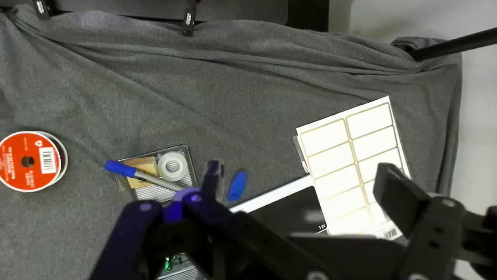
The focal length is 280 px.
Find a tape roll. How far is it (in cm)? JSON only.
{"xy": [173, 165], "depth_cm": 52.0}
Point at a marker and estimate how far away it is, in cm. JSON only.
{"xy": [114, 166], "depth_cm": 44.7}
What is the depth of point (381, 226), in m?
0.645
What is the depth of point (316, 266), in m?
0.072
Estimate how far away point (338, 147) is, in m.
0.603
